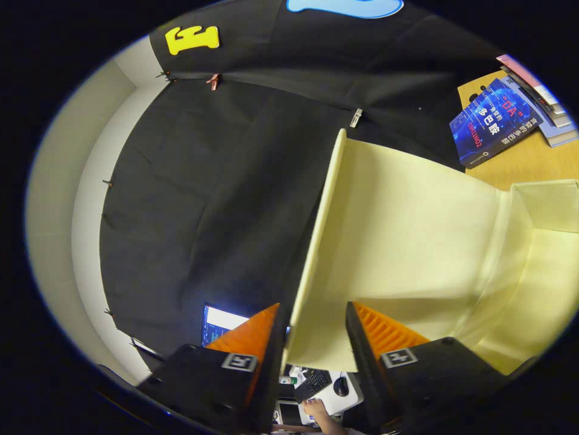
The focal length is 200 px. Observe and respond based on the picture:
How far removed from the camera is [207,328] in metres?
0.593

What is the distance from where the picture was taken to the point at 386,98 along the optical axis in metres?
0.623

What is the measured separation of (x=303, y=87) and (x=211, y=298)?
1144mm

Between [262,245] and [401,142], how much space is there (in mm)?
770

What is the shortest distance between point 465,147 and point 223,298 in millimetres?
996

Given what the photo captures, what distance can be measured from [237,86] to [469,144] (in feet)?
3.420

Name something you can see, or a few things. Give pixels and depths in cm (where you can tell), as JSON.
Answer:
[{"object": "black cloth wall", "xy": [214, 199], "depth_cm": 75.9}, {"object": "storage box", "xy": [552, 284]}, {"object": "blue book", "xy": [491, 124]}, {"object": "lit screen", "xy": [220, 323], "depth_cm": 60.5}, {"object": "keyboard", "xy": [312, 384]}, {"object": "wooden tabletop", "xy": [528, 163]}]

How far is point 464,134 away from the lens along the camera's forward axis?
0.965 feet

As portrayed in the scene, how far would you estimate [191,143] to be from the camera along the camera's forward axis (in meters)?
0.783

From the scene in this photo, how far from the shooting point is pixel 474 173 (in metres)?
0.293

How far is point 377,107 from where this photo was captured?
26.84 inches

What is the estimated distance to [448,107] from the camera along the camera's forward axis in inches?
19.50

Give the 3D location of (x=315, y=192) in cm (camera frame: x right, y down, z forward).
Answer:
(9.6, -11.0, 74.3)

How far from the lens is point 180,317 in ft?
2.407

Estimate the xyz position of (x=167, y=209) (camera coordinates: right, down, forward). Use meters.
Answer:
(-0.552, -0.044, 0.768)
